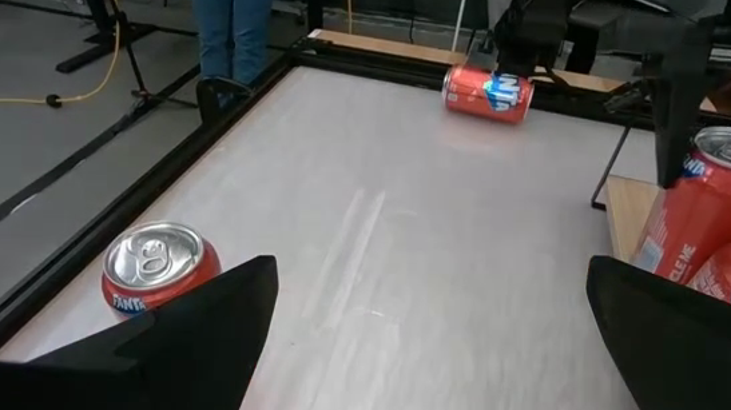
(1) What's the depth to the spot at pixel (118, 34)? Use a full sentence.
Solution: The z-distance from the camera to the spot at pixel (118, 34) is 242.0 cm.
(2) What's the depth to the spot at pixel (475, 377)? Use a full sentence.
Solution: The z-distance from the camera to the spot at pixel (475, 377) is 33.7 cm.
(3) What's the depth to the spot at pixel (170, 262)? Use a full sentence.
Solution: The z-distance from the camera to the spot at pixel (170, 262) is 25.3 cm.
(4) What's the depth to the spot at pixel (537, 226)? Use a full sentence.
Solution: The z-distance from the camera to the spot at pixel (537, 226) is 46.4 cm.
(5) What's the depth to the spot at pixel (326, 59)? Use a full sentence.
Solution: The z-distance from the camera to the spot at pixel (326, 59) is 72.3 cm.
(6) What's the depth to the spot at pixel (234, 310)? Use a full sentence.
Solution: The z-distance from the camera to the spot at pixel (234, 310) is 8.5 cm.
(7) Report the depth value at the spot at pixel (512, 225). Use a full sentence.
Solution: The spot at pixel (512, 225) appears at a camera distance of 46.5 cm.
